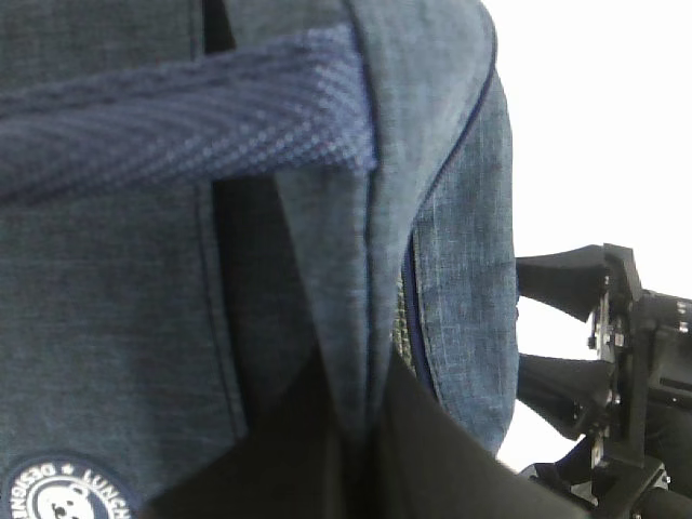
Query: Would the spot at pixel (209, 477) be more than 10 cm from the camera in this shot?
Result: nope
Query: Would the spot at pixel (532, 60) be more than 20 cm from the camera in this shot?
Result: yep
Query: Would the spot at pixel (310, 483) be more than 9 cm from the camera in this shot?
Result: nope
